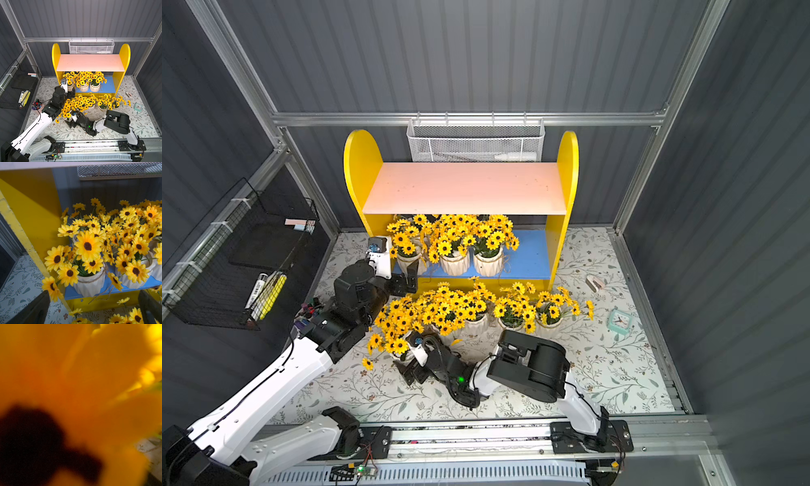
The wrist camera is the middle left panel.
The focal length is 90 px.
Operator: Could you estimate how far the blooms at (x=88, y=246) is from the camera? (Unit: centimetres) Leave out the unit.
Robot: 11.8
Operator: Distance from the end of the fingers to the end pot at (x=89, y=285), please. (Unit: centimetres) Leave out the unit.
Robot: 11.0
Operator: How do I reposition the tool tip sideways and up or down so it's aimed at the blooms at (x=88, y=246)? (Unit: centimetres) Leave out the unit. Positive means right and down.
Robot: -0.7, -3.1
